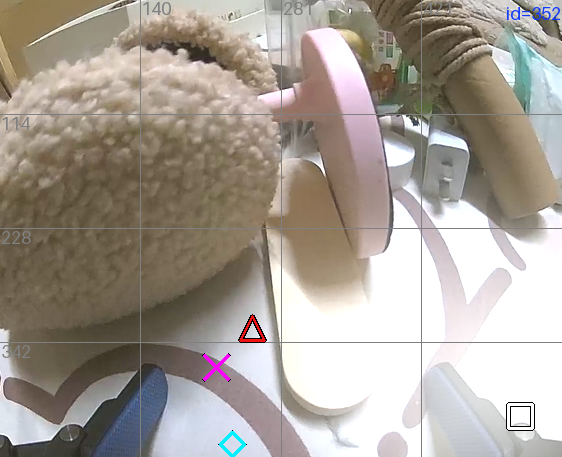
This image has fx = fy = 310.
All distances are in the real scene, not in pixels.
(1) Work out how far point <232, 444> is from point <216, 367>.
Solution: 2.9 centimetres
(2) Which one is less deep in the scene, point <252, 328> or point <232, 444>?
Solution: Point <232, 444>
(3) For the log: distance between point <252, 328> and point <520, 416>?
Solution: 11.0 centimetres
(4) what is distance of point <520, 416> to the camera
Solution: 7.0 centimetres
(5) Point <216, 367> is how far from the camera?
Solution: 10.0 centimetres
